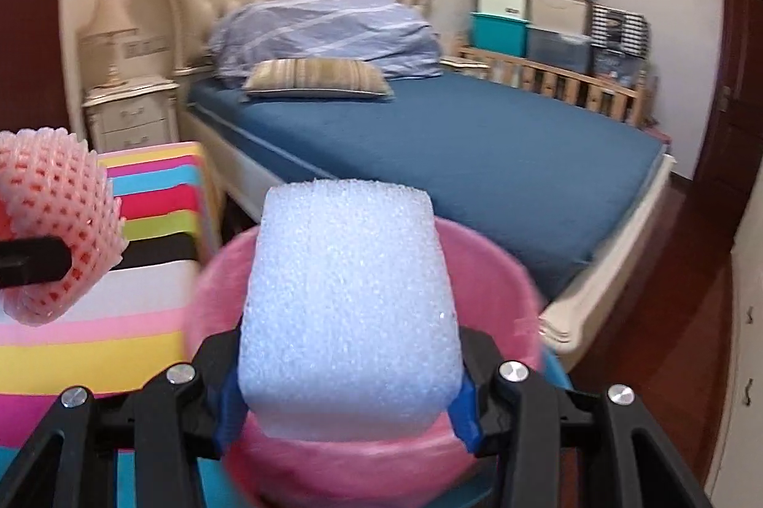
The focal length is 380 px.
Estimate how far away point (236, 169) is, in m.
1.449
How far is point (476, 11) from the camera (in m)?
3.079
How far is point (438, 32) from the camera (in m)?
2.940
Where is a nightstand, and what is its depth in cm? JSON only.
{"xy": [135, 113], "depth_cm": 152.9}
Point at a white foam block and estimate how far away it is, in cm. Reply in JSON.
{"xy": [350, 351], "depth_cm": 7.7}
